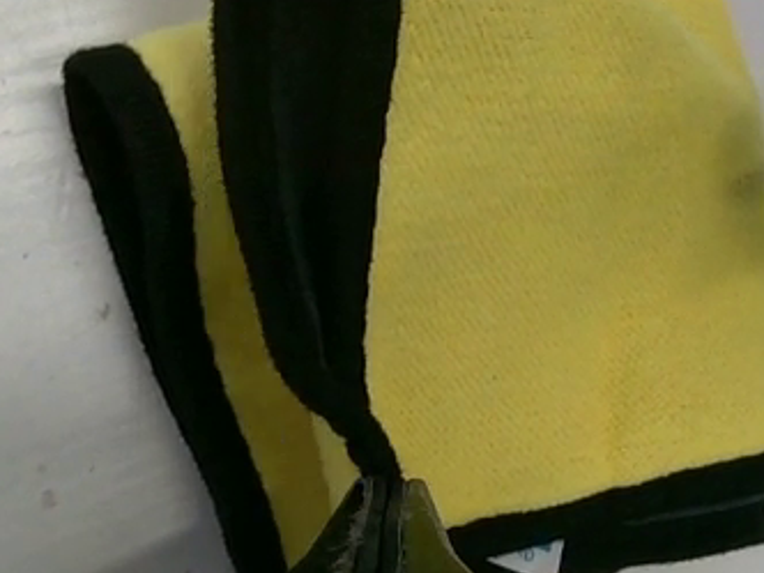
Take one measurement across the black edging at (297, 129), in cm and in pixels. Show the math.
True size ≈ 2.7 cm
Endpoints: (220, 129), (383, 131)
Size in the image = sqrt((383 - 220)^2 + (131 - 129)^2) = 163 px
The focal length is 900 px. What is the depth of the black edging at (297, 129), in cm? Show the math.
Distance from the camera = focal length * true size / size in the image = 900 * 2.7 / 163 = 14.9 cm
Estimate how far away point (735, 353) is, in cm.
21.3
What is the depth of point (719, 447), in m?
0.210
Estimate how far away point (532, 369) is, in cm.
18.7
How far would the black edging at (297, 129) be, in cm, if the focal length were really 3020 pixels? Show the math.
Distance from the camera = focal length * true size / size in the image = 3020 * 2.7 / 163 = 50.0 cm
